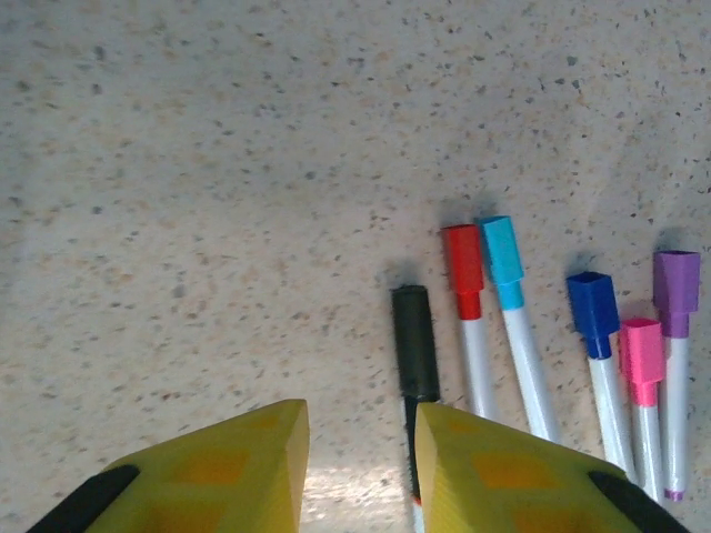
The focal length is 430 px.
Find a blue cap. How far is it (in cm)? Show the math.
Position in the image: (591, 291)
Opposite edges: (587, 272), (604, 357)
Size in the image = sqrt((604 - 587)^2 + (357 - 272)^2) = 87 px
Real size: about 3.4 cm
Distance = focal length * real size / size in the image = 430 * 3.4 / 87 = 16.8 cm
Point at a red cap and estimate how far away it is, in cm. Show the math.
Position in the image: (462, 249)
Opposite edges: (459, 226), (475, 319)
Size in the image = sqrt((475 - 459)^2 + (319 - 226)^2) = 94 px
Real size: about 3.5 cm
Distance = focal length * real size / size in the image = 430 * 3.5 / 94 = 16.0 cm
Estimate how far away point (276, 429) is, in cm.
7.6
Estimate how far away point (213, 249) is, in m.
0.15
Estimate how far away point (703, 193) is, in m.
0.18
